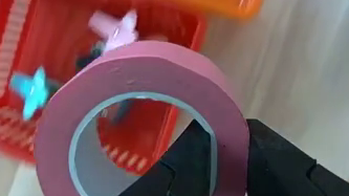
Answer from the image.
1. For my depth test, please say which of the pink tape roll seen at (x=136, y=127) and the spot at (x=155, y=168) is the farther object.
That's the pink tape roll seen at (x=136, y=127).
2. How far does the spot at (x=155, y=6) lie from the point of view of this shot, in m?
About 0.194 metres from the camera.
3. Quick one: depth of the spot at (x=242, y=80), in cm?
Maybe 23.2 centimetres.
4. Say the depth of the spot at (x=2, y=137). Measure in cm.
It's roughly 21.7 centimetres from the lens.
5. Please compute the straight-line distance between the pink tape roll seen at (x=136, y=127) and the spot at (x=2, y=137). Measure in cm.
8.4 centimetres
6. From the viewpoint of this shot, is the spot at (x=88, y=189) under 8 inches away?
yes
